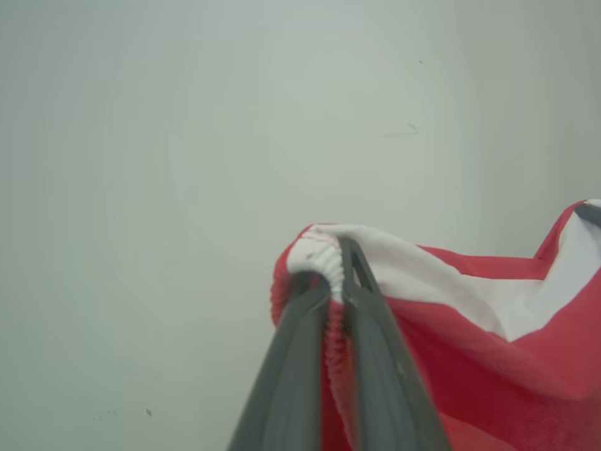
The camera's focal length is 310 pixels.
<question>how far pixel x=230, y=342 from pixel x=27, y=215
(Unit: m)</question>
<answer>0.236</answer>
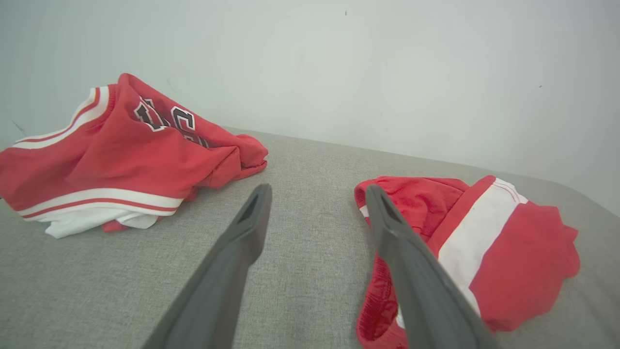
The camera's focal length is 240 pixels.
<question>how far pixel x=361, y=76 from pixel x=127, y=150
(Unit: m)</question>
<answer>0.545</answer>
